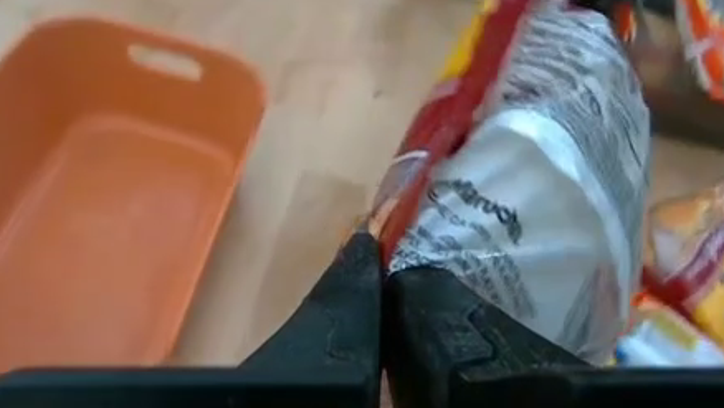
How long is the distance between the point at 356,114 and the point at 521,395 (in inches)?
14.85

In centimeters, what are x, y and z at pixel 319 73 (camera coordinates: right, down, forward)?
(-3.5, -10.6, 43.0)

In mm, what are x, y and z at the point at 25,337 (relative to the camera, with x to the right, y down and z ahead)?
(-176, 70, 273)

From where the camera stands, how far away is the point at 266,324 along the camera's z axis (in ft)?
1.014

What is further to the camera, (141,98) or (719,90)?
(719,90)

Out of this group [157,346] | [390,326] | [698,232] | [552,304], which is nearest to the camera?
[390,326]

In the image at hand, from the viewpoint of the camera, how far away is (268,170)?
1.204 ft

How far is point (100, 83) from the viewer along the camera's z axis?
331mm

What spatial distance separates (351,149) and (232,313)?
0.488ft

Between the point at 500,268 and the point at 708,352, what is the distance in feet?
0.958

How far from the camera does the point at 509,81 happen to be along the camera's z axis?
0.397 ft

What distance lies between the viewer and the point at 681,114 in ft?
1.490

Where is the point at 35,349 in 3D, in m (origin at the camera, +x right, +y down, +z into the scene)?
(-0.169, 0.075, 0.271)

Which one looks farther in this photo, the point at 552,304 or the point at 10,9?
the point at 10,9

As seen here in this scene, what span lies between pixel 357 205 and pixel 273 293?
8.6cm

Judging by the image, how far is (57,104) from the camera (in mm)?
320

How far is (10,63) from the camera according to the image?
0.276m

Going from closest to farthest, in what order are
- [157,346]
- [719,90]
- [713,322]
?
[157,346], [713,322], [719,90]

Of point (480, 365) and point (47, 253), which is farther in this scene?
point (47, 253)

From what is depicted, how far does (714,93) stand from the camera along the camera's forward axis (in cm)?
42.0

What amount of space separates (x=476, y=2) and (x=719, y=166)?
26.1 cm

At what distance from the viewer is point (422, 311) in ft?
0.245

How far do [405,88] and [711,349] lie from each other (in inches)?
10.66
